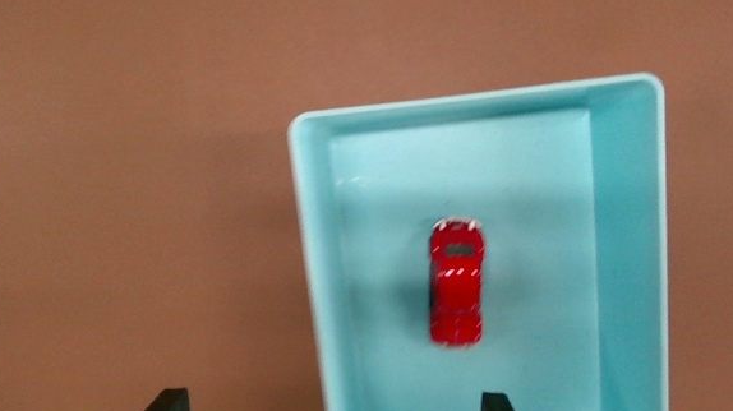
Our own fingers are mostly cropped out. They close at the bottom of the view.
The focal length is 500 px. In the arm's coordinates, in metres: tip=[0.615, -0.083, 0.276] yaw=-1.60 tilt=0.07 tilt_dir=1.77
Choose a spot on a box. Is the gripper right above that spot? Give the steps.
Box: pixel (317, 298)
Going straight down, the gripper lands at: (379, 251)
Gap right in the image ≈ -0.040 m
Gap up in the image ≈ -0.015 m
Image right, in the arm's axes = (cos(yaw), sin(yaw)) = (cos(-1.60), sin(-1.60)) = (-0.029, -1.000)
Image up, in the arm's axes = (-sin(yaw), cos(yaw)) = (1.000, -0.029)
Move = gap right · image right + gap up · image up = -0.040 · (-0.029, -1.000) + (-0.015) · (1.000, -0.029) = (-0.014, 0.040) m
New position = tip + move = (0.615, -0.083) + (-0.014, 0.040) = (0.601, -0.043) m
Length of the move = √((-0.014)² + 0.040²) = 0.042 m
Lined up (within 0.02 m)? 0.042 ≥ 0.02, so no
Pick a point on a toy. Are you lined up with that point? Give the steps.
Toy: pixel (456, 281)
Going straight down, the gripper lands at: (379, 251)
Gap right in the image ≈ 0.064 m
Gap up in the image ≈ -0.018 m
Image right, in the arm's axes = (cos(yaw), sin(yaw)) = (cos(-1.60), sin(-1.60)) = (-0.029, -1.000)
Image up, in the arm's axes = (-sin(yaw), cos(yaw)) = (1.000, -0.029)
Move = gap right · image right + gap up · image up = 0.064 · (-0.029, -1.000) + (-0.018) · (1.000, -0.029) = (-0.020, -0.063) m
New position = tip + move = (0.615, -0.083) + (-0.020, -0.063) = (0.595, -0.146) m
Length of the move = √((-0.020)² + (-0.063)²) = 0.066 m
Lined up (within 0.02 m)? 0.066 ≥ 0.02, so no
